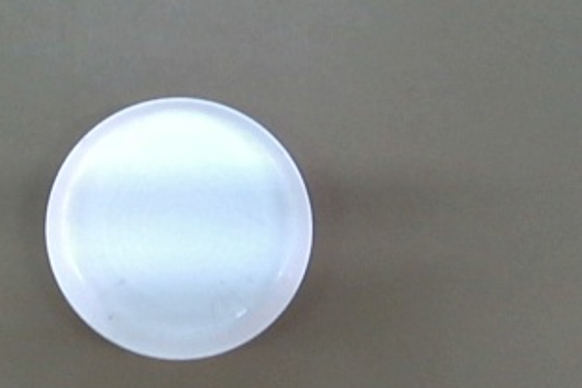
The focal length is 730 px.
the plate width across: 7.3 in.
